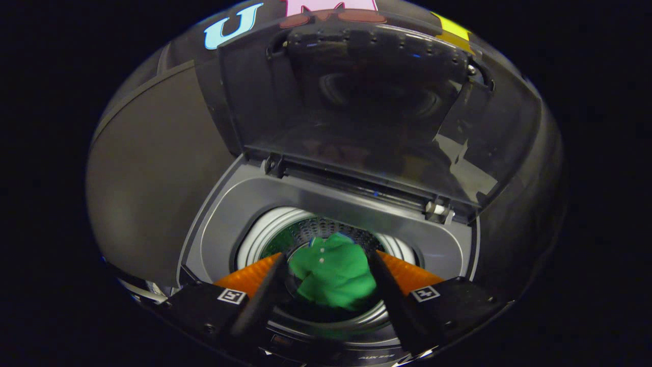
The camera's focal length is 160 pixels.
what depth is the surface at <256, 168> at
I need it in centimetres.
26.9
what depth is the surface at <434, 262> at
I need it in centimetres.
18.3
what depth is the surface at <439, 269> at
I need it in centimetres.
16.5
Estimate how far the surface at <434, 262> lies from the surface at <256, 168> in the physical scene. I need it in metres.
0.344
